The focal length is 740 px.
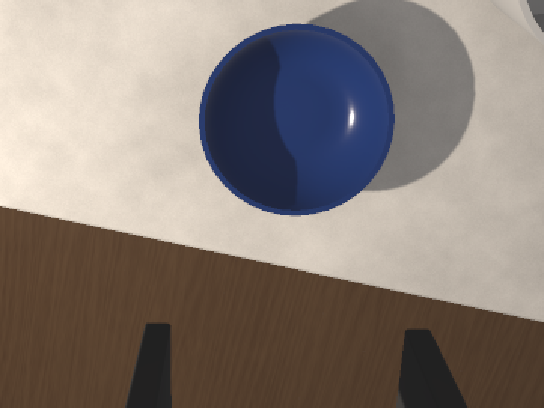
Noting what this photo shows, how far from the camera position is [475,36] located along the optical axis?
1.308ft

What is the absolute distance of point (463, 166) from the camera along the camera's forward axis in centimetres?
42.1

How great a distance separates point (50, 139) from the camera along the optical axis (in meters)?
0.41

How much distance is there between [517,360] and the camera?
1375 mm

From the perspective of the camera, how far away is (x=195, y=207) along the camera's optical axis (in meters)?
0.43

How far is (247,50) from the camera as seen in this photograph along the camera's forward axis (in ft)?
1.24

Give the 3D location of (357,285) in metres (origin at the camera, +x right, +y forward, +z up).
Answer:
(0.153, 1.327, -0.145)

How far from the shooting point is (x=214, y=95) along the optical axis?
385mm

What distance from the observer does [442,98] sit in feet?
1.34

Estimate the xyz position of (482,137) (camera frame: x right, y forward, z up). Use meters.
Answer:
(0.117, 0.416, 0.037)

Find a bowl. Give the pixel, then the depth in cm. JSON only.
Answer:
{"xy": [296, 119], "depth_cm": 40.8}
